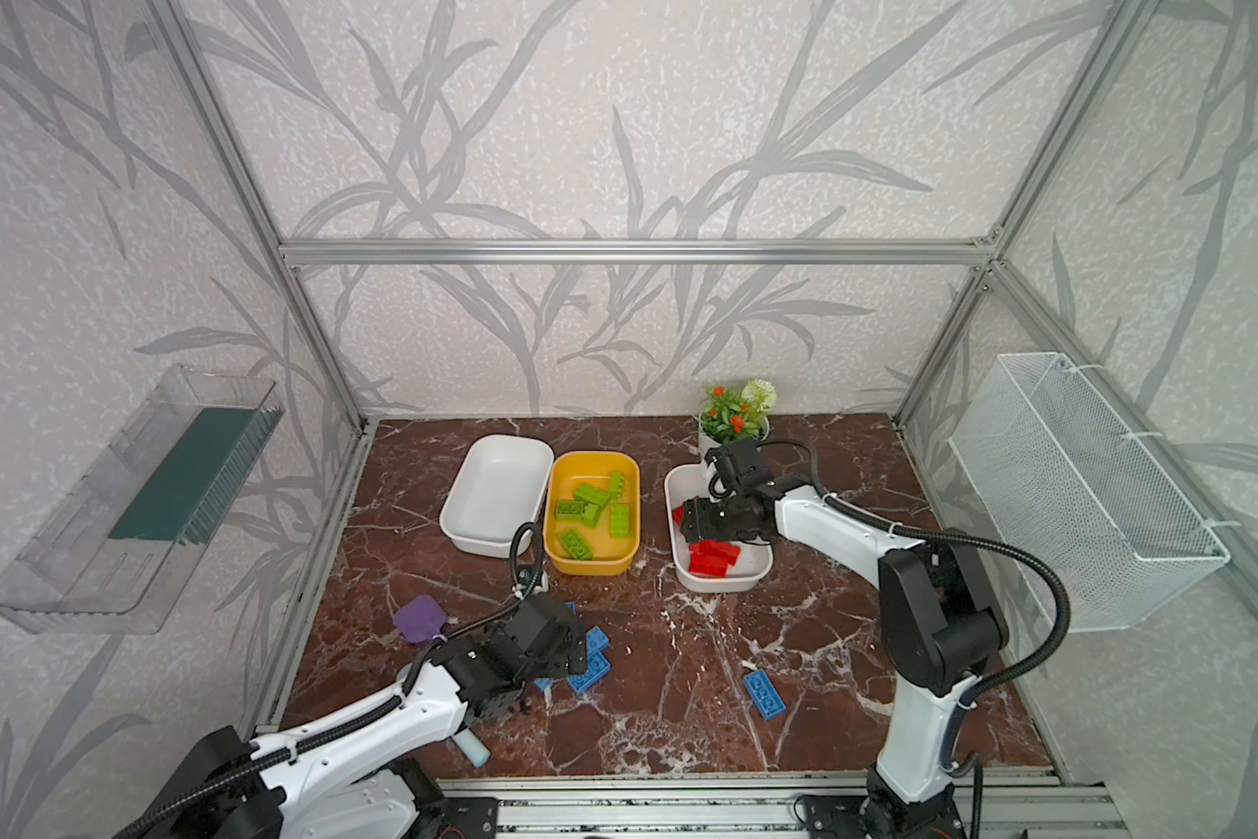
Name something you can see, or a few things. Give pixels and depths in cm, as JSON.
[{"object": "blue lego brick", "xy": [766, 698], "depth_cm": 84.3}, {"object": "green lego brick", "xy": [620, 526], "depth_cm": 103.3}, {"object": "green lego brick", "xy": [577, 547], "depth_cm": 100.2}, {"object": "green lego brick", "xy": [598, 495], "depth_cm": 108.2}, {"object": "yellow rectangular bin", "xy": [593, 529], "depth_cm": 104.8}, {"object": "purple pink toy spatula", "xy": [421, 619], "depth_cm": 94.1}]
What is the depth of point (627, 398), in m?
1.238
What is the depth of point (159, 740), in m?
0.734
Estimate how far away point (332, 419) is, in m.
1.197
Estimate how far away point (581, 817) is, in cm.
76.2
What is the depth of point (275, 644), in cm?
96.8
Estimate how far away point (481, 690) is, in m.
0.571
